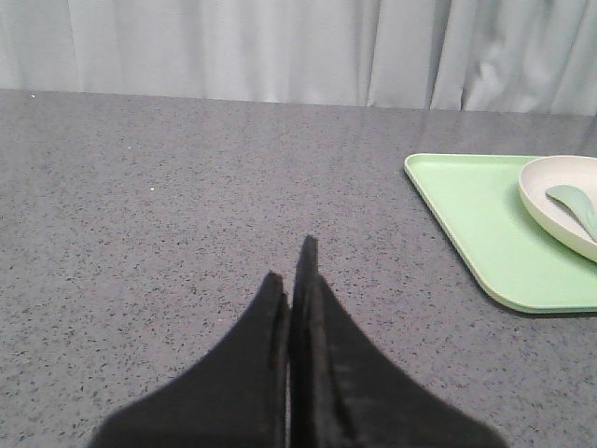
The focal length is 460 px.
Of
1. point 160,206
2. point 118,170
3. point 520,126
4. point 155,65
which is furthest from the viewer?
point 520,126

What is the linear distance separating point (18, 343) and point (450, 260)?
343mm

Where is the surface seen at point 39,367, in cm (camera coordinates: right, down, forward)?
(-16.3, 10.3, 28.9)

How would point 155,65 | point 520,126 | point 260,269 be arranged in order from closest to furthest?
point 260,269 → point 155,65 → point 520,126

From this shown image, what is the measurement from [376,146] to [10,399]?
19.26 inches

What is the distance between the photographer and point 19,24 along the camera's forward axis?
2.079 feet

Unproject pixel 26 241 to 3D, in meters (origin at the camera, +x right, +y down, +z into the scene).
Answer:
(-0.231, 0.032, 0.391)

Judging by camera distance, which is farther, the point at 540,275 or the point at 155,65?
the point at 155,65

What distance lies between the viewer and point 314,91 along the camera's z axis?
738 mm

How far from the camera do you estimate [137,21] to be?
65.2cm

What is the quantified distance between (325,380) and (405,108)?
73.6cm

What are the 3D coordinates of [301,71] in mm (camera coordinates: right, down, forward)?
(4, -207, 719)

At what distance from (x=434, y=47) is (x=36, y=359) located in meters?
0.662

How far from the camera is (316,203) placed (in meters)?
0.482

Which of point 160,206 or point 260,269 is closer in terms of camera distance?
point 260,269

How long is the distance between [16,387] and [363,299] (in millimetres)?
240

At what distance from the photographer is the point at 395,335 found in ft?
1.101

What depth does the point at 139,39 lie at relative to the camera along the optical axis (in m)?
0.664

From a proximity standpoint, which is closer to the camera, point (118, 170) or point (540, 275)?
point (540, 275)

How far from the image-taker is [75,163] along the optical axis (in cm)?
51.0

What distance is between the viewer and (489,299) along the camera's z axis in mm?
379

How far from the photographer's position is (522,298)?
0.380m

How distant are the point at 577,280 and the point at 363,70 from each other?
0.449 m
